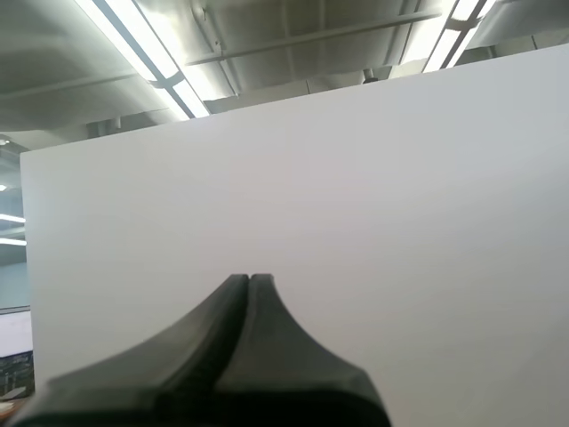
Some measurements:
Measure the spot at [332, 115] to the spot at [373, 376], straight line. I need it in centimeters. 43.0
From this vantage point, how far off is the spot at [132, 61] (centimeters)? 201.6
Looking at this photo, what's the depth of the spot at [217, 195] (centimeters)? 59.6
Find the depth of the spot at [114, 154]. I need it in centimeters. 63.2
